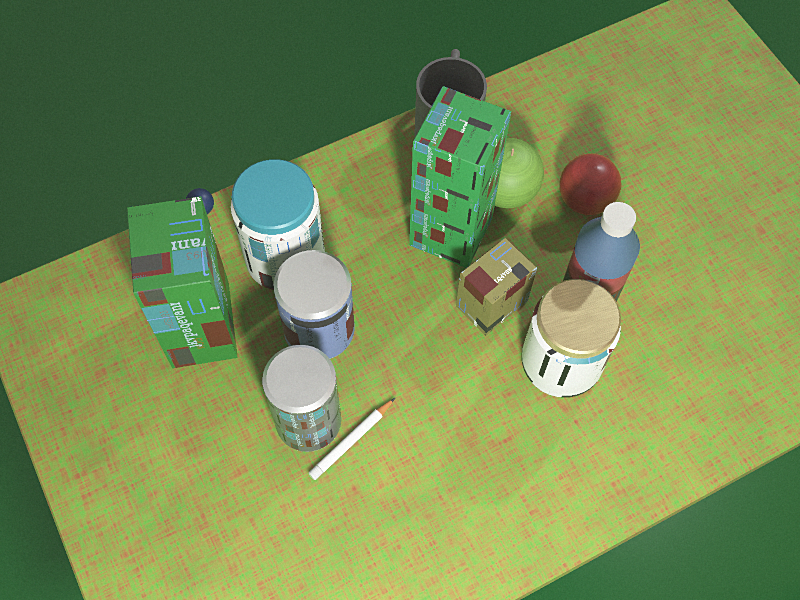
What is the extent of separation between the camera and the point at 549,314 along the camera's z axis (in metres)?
0.944

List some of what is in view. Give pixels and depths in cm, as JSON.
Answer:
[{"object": "pen", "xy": [349, 441], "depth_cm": 99.7}, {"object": "box", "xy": [456, 175], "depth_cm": 94.4}]

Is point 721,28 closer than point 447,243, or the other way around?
point 447,243

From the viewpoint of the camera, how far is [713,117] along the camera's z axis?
1183 mm

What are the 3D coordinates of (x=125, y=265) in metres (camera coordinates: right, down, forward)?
(-0.297, -0.037, 1.091)

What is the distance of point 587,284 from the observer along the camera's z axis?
3.143 feet

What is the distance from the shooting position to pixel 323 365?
2.989 feet

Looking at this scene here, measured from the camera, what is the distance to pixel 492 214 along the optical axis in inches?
43.61

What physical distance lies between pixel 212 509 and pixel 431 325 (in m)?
0.290

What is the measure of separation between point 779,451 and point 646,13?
1.857 feet

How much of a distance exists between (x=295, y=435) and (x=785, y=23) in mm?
1963

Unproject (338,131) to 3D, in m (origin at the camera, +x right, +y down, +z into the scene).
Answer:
(-0.139, -0.381, 2.281)

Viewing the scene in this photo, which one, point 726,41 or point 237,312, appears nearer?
point 237,312

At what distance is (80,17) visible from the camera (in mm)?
2418

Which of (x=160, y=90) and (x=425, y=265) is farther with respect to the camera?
(x=160, y=90)

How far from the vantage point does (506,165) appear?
106.9 cm

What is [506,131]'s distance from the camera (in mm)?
963

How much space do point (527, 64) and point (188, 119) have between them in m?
1.256
